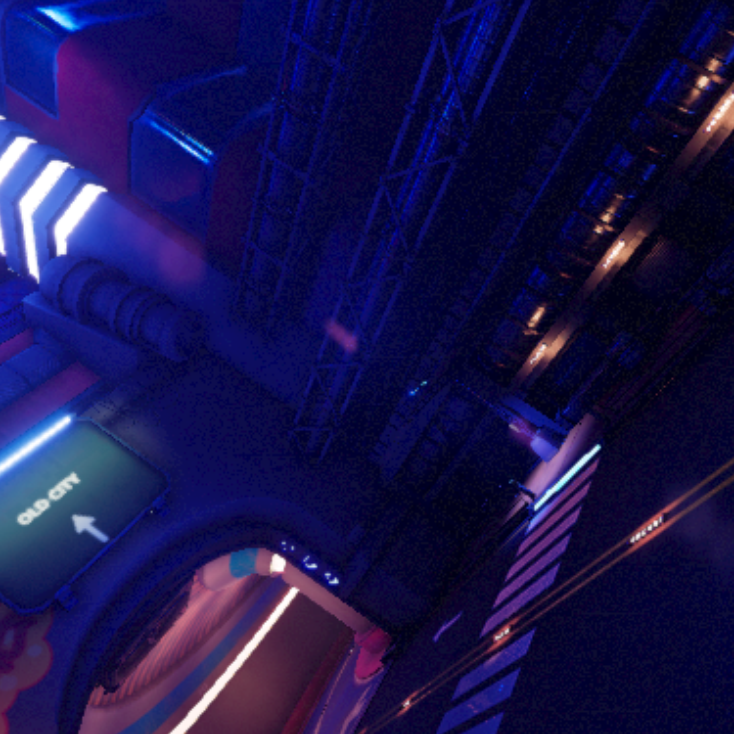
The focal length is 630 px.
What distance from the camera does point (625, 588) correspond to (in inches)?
439

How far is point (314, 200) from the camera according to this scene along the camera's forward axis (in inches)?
1132

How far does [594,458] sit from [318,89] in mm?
17444

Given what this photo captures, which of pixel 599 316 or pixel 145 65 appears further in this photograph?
pixel 145 65

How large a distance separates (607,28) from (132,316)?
78.2 feet

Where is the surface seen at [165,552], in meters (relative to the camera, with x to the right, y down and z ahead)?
(-9.34, 8.80, 30.33)

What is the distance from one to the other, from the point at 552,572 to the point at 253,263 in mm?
21994

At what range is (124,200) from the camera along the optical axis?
36.8 meters

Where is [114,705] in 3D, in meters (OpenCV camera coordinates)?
(-14.59, 19.88, 37.79)

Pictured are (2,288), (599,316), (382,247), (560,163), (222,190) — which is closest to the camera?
(560,163)

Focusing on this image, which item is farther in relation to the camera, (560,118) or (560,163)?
(560,118)

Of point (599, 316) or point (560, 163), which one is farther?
point (599, 316)

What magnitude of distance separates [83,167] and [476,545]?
30.2m

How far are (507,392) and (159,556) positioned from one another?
1793 centimetres

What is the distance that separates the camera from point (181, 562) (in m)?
30.4

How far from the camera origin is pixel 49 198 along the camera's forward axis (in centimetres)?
3702

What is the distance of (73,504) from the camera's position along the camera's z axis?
27.6 metres

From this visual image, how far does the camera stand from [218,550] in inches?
1316

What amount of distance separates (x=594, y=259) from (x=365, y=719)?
22521 millimetres

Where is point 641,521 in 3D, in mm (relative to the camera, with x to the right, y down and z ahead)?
(5694, 3204, 12413)

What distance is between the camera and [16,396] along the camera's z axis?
32.9 m

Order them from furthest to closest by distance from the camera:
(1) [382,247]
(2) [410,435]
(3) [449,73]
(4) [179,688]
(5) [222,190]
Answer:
(4) [179,688] → (5) [222,190] → (2) [410,435] → (1) [382,247] → (3) [449,73]

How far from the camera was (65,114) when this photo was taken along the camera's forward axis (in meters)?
35.8
